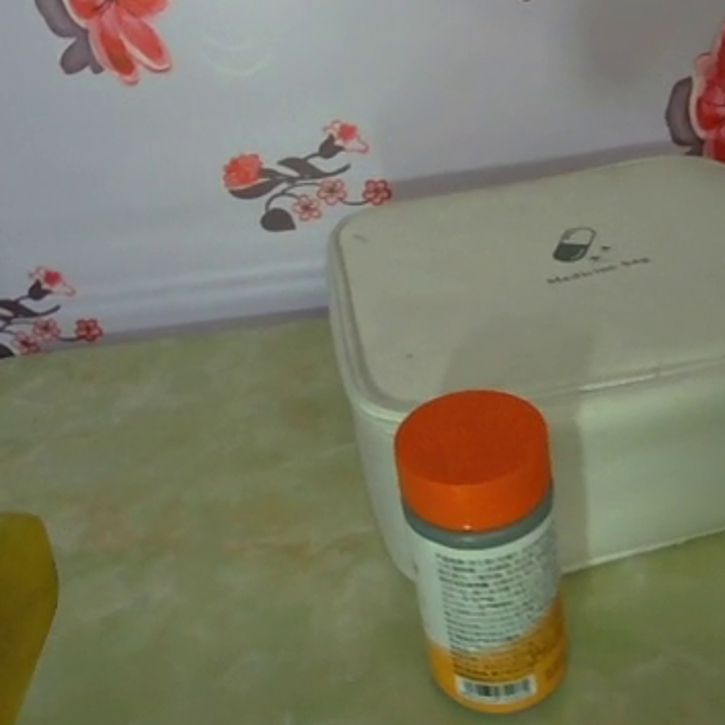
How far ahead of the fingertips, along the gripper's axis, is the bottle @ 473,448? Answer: Roughly 12.7 centimeters ahead of the tips.
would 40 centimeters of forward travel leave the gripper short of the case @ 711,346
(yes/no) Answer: no
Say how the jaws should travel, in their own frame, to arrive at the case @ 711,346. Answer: The hand-frame displacement from the fingertips to the case @ 711,346 is 10.5 centimeters right, 12.2 centimeters down and 20.4 centimeters forward.
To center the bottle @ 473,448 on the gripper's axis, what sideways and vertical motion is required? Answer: It's 0.6 centimeters right and 10.8 centimeters down in the gripper's frame.
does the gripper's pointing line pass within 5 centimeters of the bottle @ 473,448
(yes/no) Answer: no
